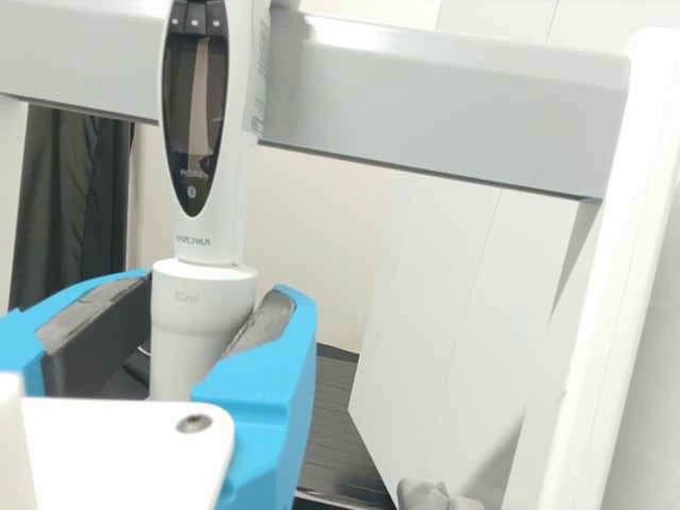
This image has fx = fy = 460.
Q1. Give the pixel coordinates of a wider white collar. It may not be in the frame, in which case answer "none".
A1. (201,286)

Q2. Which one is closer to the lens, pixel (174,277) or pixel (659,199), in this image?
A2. Pixel (174,277).

